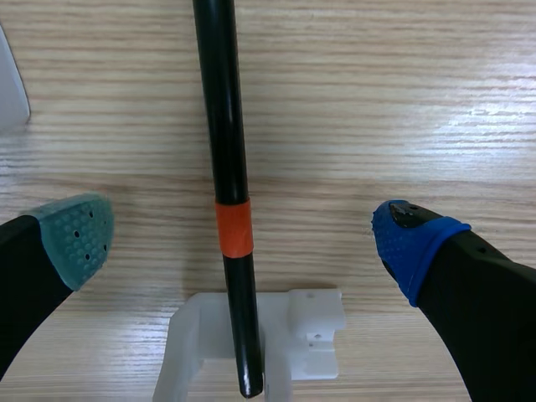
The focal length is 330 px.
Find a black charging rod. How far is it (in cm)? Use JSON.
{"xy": [224, 126], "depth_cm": 10.0}
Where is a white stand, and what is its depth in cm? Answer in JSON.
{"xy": [311, 334], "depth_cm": 15.9}
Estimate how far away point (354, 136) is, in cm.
13.5
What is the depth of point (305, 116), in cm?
13.0
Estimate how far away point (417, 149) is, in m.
0.14
